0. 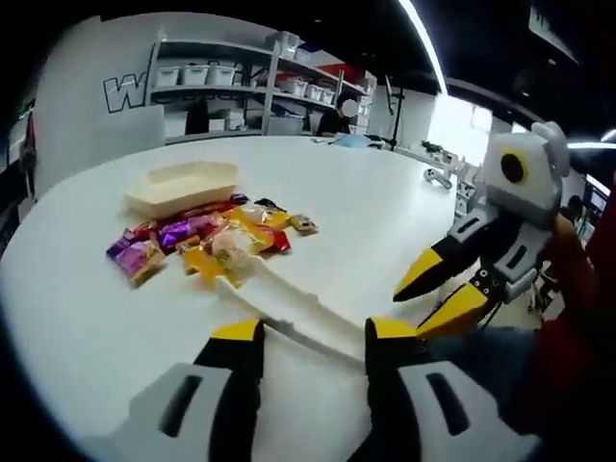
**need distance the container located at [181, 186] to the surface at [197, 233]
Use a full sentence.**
The distance separating the container located at [181, 186] and the surface at [197, 233] is roughly 0.6 feet.

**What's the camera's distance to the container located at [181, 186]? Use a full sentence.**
The estimated depth of the container located at [181, 186] from the camera is 1.0 feet.

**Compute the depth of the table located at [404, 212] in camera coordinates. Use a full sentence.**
The camera sees the table located at [404, 212] at a depth of 1.1 feet.

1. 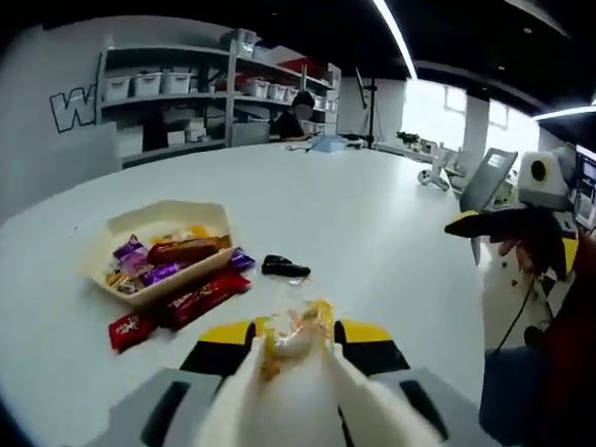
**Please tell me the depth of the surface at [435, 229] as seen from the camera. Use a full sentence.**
In this image, the depth of the surface at [435, 229] is roughly 1.2 feet.

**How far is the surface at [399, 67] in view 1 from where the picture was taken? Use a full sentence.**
From where the picture was taken, the surface at [399, 67] in view 1 is about 12.7 feet away.

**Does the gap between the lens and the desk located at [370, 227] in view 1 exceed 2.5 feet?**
Nope

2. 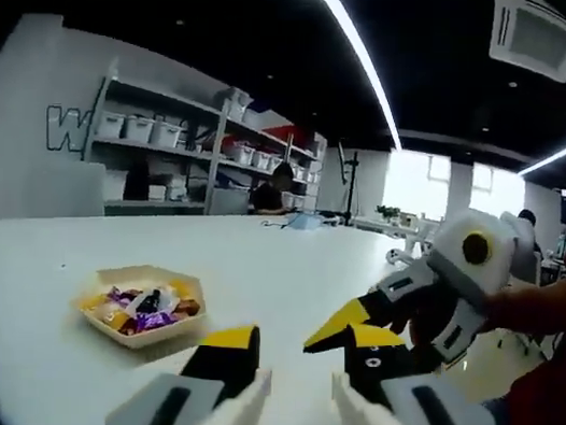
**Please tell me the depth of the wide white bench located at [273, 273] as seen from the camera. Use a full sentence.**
The wide white bench located at [273, 273] is at a depth of 1.7 feet.

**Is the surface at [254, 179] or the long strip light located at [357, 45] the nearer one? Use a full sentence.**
For the surface at [254, 179] versus the long strip light located at [357, 45], closer to the camera is the long strip light located at [357, 45].

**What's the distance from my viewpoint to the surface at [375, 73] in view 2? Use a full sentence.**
The surface at [375, 73] in view 2 has a depth from the camera of 7.1 feet.

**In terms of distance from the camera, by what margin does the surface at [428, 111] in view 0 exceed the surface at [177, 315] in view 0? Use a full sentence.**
The surface at [428, 111] in view 0 is farther from the camera than the surface at [177, 315] in view 0 by 12.7 feet.

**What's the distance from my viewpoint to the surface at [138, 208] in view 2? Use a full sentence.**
The scene depth at the surface at [138, 208] in view 2 is 7.6 feet.

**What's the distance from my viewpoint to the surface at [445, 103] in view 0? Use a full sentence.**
The camera sees the surface at [445, 103] in view 0 at a depth of 11.8 feet.

